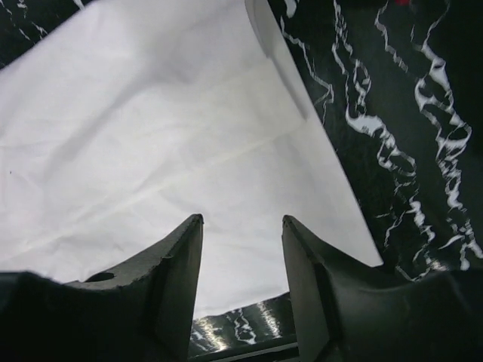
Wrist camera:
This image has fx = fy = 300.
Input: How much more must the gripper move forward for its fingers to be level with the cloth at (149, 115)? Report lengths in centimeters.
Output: approximately 12.1 centimetres
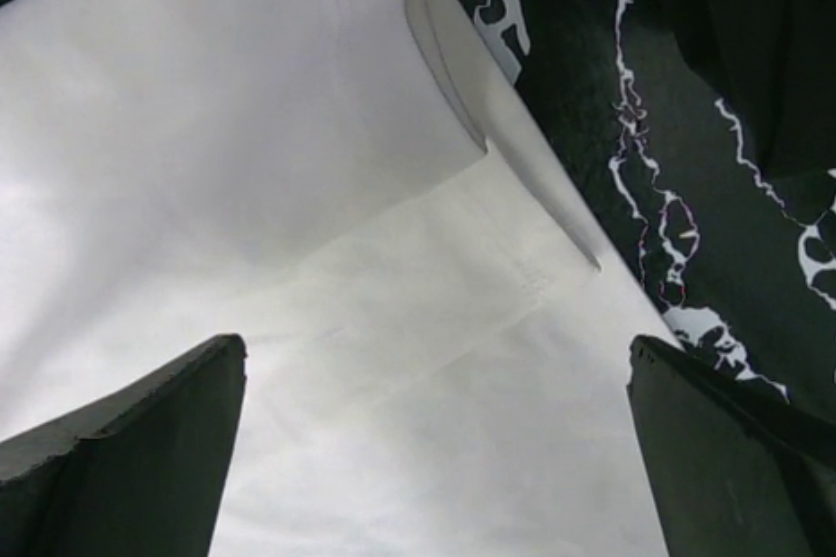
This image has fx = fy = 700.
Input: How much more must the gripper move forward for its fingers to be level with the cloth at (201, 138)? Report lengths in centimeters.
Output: approximately 5.6 centimetres
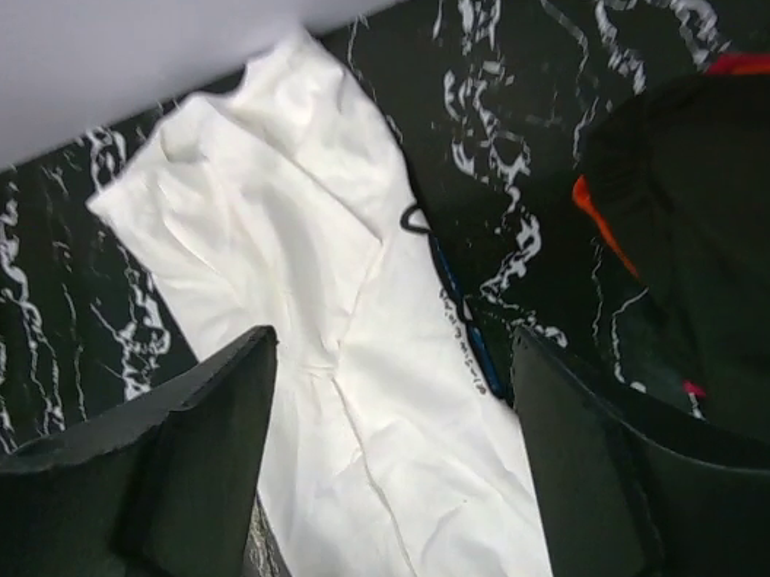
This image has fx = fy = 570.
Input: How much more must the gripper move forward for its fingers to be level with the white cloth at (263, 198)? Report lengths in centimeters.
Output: approximately 24.1 centimetres
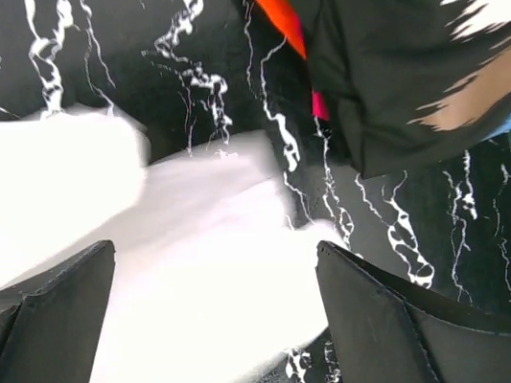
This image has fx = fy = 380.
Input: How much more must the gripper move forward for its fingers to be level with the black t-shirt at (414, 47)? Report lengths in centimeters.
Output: approximately 13.7 centimetres
